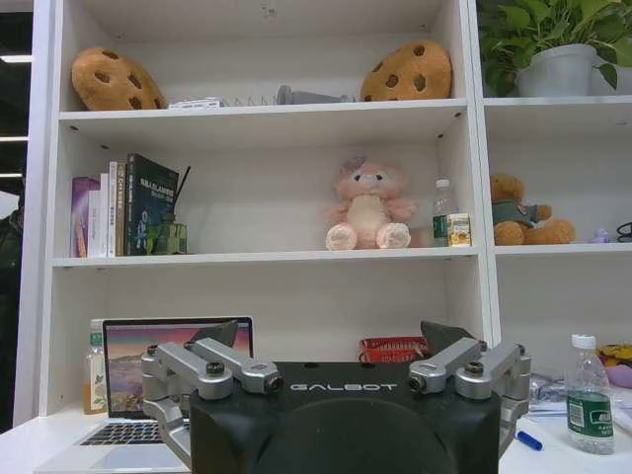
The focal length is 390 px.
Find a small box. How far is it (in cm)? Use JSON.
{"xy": [459, 237], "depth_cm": 89.1}
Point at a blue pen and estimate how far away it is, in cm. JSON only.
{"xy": [523, 436], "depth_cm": 64.0}
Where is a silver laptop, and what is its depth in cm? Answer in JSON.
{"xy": [125, 444], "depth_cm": 64.9}
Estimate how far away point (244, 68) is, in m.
1.16
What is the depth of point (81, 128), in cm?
95.5
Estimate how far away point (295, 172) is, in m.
1.12
